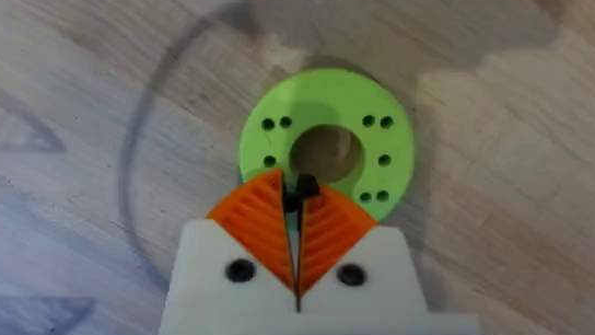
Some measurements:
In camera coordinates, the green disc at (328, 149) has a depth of 21.4 cm.
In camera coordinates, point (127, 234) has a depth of 23.4 cm.
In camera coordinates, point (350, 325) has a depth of 11.4 cm.
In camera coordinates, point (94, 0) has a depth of 19.2 cm.
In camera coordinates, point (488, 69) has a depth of 20.3 cm.
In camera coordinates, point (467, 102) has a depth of 20.8 cm.
